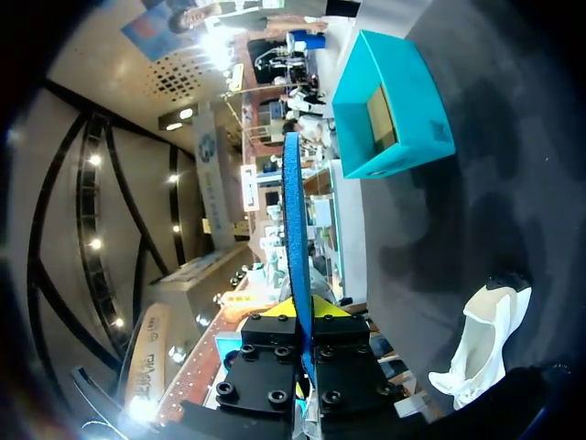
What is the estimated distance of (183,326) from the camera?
3541 millimetres

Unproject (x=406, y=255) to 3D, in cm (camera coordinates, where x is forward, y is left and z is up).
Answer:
(52.1, -30.0, -9.0)

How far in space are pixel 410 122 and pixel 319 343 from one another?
33.3 centimetres

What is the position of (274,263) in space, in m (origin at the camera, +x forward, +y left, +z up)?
(1.615, 0.275, -0.326)

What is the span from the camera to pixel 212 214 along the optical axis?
245.52 inches

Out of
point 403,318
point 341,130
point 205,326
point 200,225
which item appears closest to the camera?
point 403,318

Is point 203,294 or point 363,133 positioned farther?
point 203,294

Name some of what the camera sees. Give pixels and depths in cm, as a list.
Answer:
- insole [290,211]: 7.8 cm

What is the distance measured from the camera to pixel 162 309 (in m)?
3.703

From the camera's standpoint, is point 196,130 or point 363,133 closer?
point 363,133

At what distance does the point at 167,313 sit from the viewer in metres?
3.666

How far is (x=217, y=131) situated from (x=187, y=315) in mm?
5685

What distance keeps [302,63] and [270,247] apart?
6.295m

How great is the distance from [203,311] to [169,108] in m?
6.593

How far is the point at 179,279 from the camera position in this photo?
4567 millimetres

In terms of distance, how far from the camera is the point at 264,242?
1.689m

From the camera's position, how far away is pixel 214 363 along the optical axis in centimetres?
267.5

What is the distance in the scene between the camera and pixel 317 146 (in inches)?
106.66
